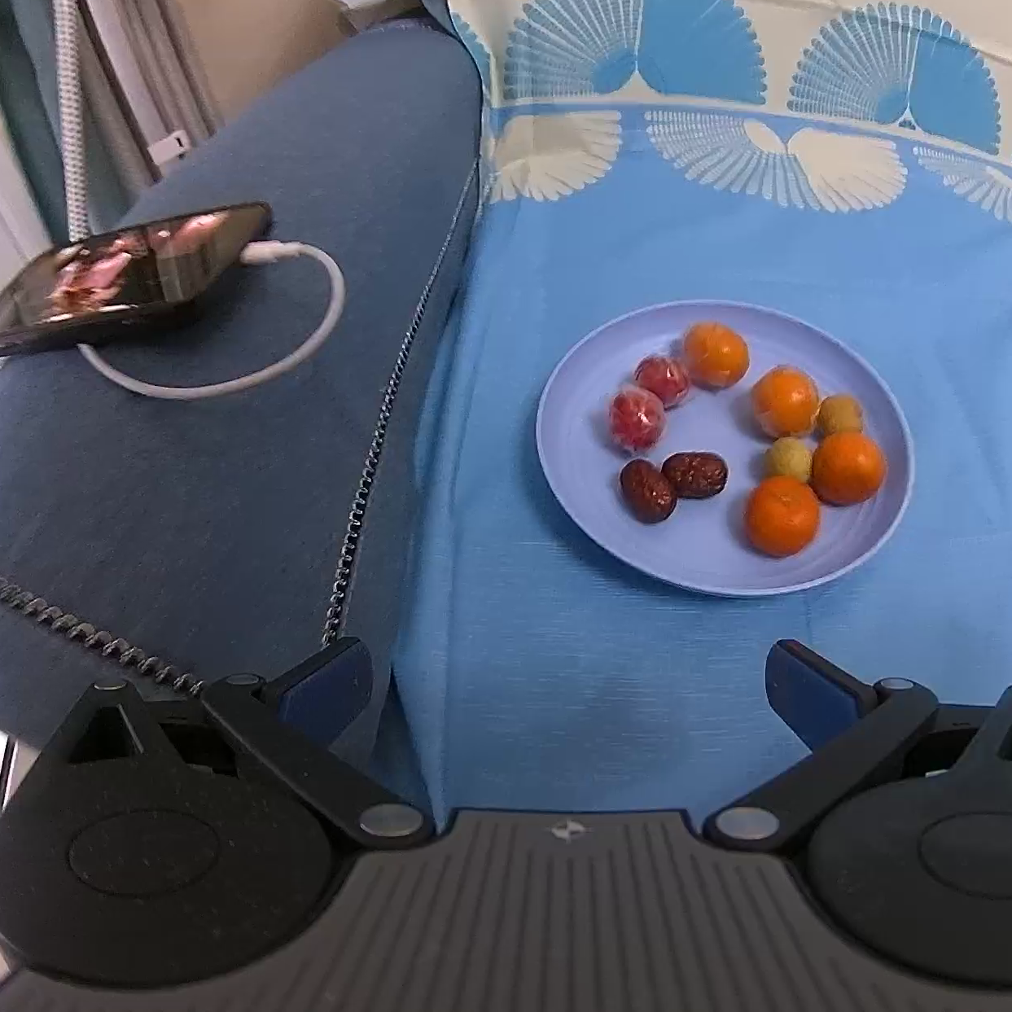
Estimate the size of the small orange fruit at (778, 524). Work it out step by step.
Actual size: about 3.8 cm
Endpoints: (769, 554), (794, 478)
Apparent size = sqrt((794 - 769)^2 + (554 - 478)^2) = 80 px
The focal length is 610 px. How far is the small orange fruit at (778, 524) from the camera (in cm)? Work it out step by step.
Distance = focal length * actual size / apparent size = 610 * 3.8 / 80 = 29.0 cm
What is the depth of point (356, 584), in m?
0.242
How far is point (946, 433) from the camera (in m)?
0.318
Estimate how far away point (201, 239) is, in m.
0.193
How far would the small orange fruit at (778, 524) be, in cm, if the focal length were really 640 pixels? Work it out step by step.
Distance = focal length * actual size / apparent size = 640 * 3.8 / 80 = 30.4 cm
